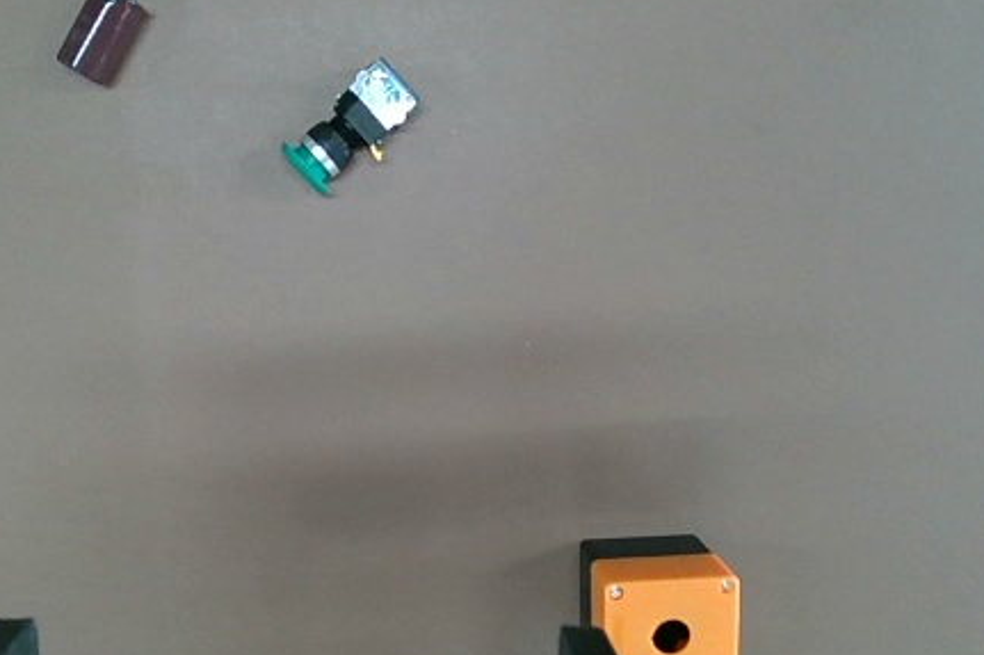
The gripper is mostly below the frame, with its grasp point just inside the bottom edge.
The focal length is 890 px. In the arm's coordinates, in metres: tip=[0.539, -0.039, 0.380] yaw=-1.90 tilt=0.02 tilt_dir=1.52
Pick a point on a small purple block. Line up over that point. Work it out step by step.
Small purple block: at (108, 23)
Going straight down, the gripper lands at: (352, 344)
Gap right in the picture: about -0.134 m
Gap up in the picture: about 0.188 m
Picture right, in the arm's axes = (cos(yaw), sin(yaw)) = (cos(-1.90), sin(-1.90)) = (-0.323, -0.946)
Picture up, in the arm's axes = (-sin(yaw), cos(yaw)) = (0.946, -0.323)
Move = gap right * picture right + gap up * picture up = -0.134 * (-0.323, -0.946) + 0.188 * (0.946, -0.323) = (0.221, 0.066) m
New position = tip + move = (0.539, -0.039) + (0.221, 0.066) = (0.760, 0.027) m
Length of the move = sqrt(0.221^2 + 0.066^2) = 0.231 m
Lined up before the move (within 0.02 m)? 0.231 >= 0.02, so no
